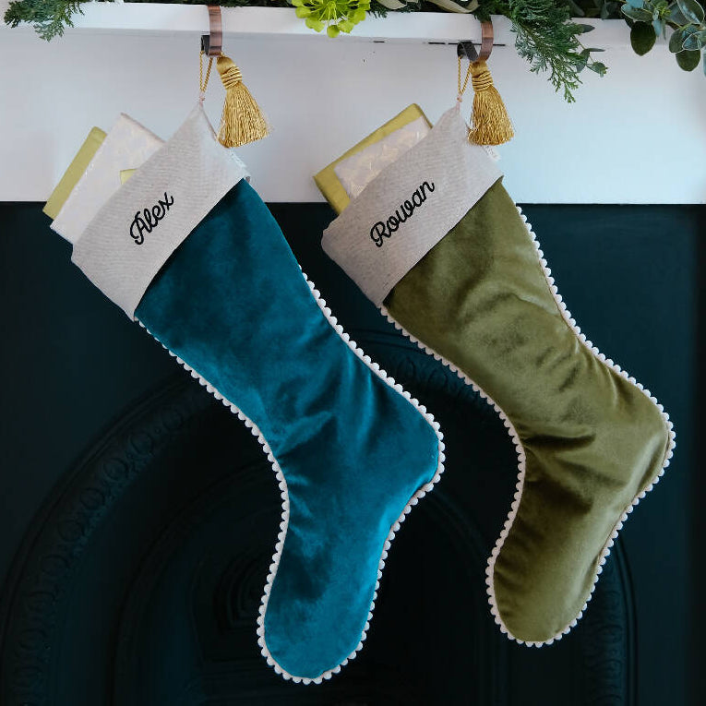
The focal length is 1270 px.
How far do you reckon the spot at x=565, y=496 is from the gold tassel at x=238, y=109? 0.445 meters
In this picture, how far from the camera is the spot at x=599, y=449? 1.120 meters
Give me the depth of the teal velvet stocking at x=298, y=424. 1.068 meters
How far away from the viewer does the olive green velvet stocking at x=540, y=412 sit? 1.111 meters
